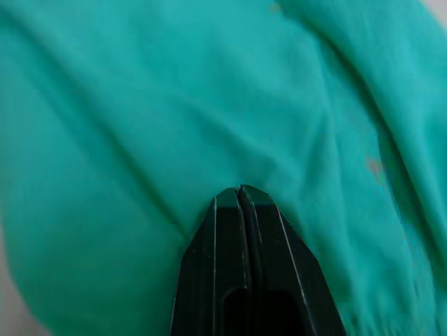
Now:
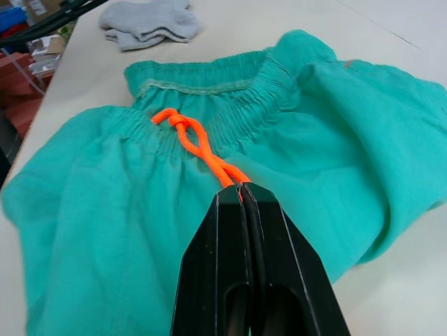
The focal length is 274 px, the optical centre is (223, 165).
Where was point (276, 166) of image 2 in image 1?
out of view
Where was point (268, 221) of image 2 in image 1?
on the gripper
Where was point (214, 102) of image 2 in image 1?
out of view
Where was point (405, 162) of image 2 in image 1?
out of view
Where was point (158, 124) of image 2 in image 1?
out of view
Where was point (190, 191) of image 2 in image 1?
out of view
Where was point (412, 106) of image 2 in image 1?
out of view
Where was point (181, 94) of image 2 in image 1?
out of view
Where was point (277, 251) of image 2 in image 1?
on the gripper
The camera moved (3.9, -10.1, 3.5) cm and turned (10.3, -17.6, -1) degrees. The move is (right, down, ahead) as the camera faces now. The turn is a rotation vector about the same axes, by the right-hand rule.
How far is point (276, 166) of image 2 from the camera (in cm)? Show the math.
Match in image 1: out of view, so can't triangulate
Depth: about 16.1 cm
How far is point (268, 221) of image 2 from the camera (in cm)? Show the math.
Match in image 1: it moves with the camera, so can't triangulate
Depth: about 7.0 cm
